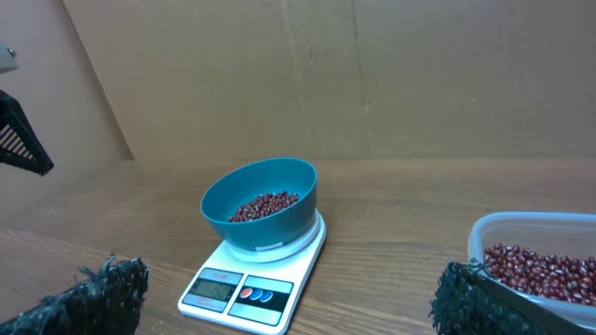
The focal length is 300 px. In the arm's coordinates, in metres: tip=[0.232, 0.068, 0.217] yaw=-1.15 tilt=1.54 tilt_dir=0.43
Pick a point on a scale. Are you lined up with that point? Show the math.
Scale: pixel (232, 292)
Where the gripper would land, going straight down: below the image
Gap right in the image ≈ -0.126 m
Gap up in the image ≈ 0.194 m
Image right, in the arm's axes = (cos(yaw), sin(yaw)) = (cos(-1.15), sin(-1.15)) = (0.408, -0.913)
Image up, in the arm's axes = (-sin(yaw), cos(yaw)) = (0.913, 0.408)
Move = gap right · image right + gap up · image up = -0.126 · (0.408, -0.913) + 0.194 · (0.913, 0.408) = (0.126, 0.194) m
New position = tip + move = (0.232, 0.068) + (0.126, 0.194) = (0.358, 0.262) m
Distance to move = √(0.126² + 0.194²) = 0.231 m
Lined up (within 0.02 m)? 0.231 ≥ 0.02, so no
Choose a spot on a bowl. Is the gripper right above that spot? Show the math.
Bowl: pixel (278, 231)
Where the gripper would land, going straight down: below the image
Gap right in the image ≈ -0.055 m
Gap up in the image ≈ 0.229 m
Image right, in the arm's axes = (cos(yaw), sin(yaw)) = (cos(-1.15), sin(-1.15)) = (0.408, -0.913)
Image up, in the arm's axes = (-sin(yaw), cos(yaw)) = (0.913, 0.408)
Move = gap right · image right + gap up · image up = -0.055 · (0.408, -0.913) + 0.229 · (0.913, 0.408) = (0.187, 0.144) m
New position = tip + move = (0.232, 0.068) + (0.187, 0.144) = (0.419, 0.212) m
Distance to move = √(0.187² + 0.144²) = 0.236 m
Lined up (within 0.02 m)? 0.236 ≥ 0.02, so no
